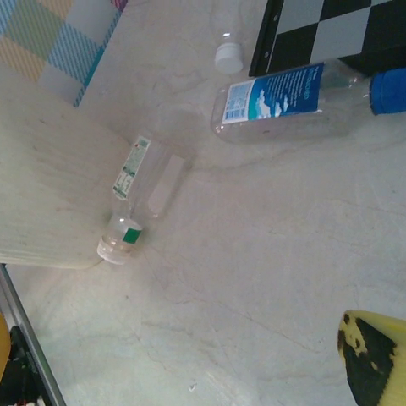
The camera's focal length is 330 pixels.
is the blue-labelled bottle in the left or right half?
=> right
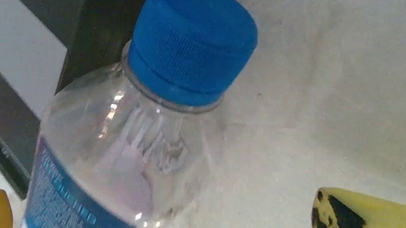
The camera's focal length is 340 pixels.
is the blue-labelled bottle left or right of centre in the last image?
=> left
